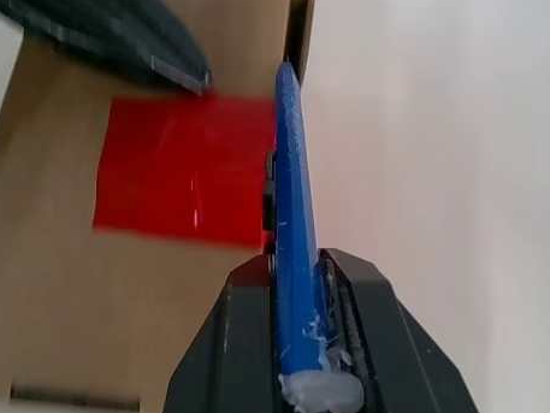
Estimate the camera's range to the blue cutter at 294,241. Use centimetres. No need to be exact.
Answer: about 8 centimetres
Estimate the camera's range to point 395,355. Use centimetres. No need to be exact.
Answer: about 6 centimetres
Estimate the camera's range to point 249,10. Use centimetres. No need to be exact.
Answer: about 17 centimetres
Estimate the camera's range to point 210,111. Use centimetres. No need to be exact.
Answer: about 15 centimetres
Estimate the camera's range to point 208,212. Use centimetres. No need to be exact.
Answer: about 13 centimetres
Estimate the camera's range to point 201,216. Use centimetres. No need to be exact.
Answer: about 13 centimetres
